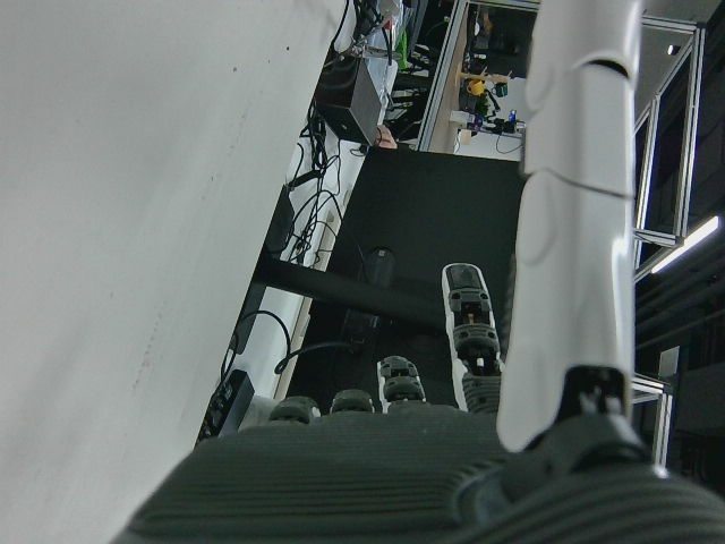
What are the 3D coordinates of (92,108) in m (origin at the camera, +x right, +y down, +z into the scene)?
(-0.140, -0.087, 0.271)

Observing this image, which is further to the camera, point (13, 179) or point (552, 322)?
point (13, 179)

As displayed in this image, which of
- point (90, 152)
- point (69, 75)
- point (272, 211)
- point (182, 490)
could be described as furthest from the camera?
point (272, 211)

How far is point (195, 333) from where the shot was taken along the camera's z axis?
430mm

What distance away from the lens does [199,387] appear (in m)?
0.460

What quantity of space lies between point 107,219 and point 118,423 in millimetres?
144

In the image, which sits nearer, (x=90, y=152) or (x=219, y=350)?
(x=90, y=152)

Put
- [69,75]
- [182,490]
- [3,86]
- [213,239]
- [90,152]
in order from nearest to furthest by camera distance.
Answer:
[182,490]
[3,86]
[69,75]
[90,152]
[213,239]

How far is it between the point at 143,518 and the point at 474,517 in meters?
0.049

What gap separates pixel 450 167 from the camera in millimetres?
752

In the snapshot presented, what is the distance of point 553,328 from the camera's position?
8.6 cm

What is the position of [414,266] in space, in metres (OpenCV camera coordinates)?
(0.066, -0.012, 0.690)

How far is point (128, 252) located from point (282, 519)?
0.944 ft

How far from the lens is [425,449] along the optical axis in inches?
3.60

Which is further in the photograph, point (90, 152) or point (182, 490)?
point (90, 152)

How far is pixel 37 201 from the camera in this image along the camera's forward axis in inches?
9.85

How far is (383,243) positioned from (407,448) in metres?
0.627

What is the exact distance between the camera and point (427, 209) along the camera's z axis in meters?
0.727

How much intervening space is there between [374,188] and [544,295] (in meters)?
0.681

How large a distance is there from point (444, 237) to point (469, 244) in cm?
3.4

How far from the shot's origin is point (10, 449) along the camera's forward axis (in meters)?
0.266

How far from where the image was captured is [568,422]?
8.1cm

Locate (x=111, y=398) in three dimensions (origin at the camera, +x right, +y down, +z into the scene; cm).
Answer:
(-16.4, 8.0, 34.1)
